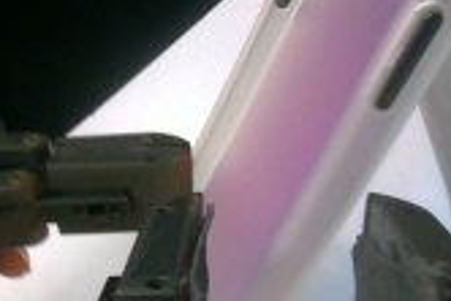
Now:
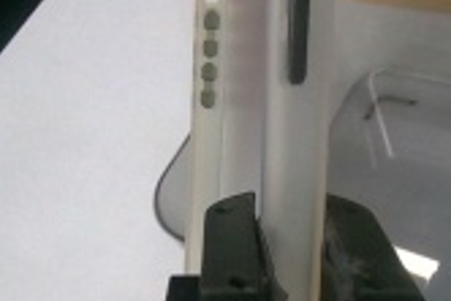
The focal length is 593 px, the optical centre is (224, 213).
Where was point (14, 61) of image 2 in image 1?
[227, 12]
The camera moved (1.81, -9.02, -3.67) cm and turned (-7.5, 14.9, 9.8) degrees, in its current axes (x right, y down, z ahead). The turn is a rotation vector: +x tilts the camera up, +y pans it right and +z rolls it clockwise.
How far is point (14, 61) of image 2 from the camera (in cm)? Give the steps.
In image 1: (227, 12)
Lens distortion: small
Without the rotation = (227, 12) rotated by (7.5, -14.9, -9.8) degrees = (20, -73)
Parallax in y = -73 - 61 = -134 px
Pixels from centre = -73 - 213 = -286 px
Depth = (focal length × move down - pixels from centre × move ahead) / parallax = (593 × (-9.02) - (-286) × (-3.67)) / (-134) = (-5348.86 - 1049.62) / (-134) = -6398.48 / (-134) = 47.7 cm
